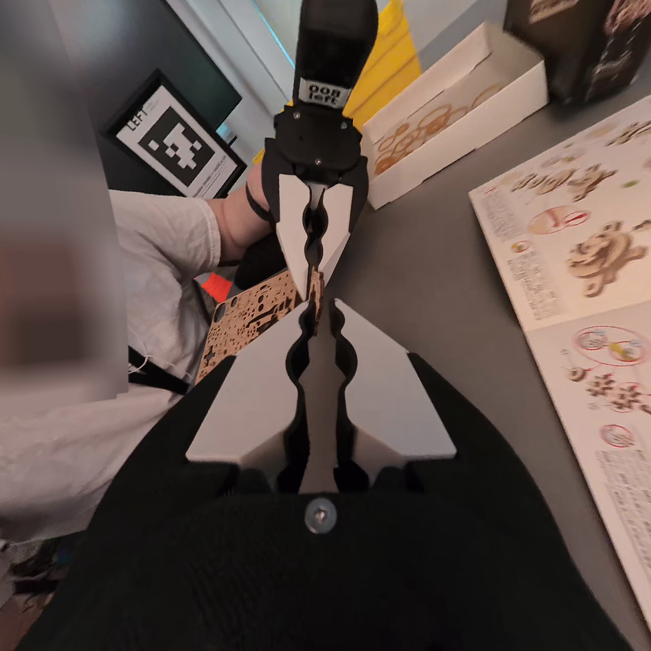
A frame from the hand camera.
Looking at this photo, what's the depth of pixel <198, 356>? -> 43.6 centimeters
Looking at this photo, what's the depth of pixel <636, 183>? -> 13.9 centimeters
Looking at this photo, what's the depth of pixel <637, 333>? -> 12.0 centimeters
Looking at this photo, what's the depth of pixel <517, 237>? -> 16.6 centimeters
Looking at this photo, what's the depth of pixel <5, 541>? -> 26.6 centimeters
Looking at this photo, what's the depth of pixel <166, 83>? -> 76.2 centimeters
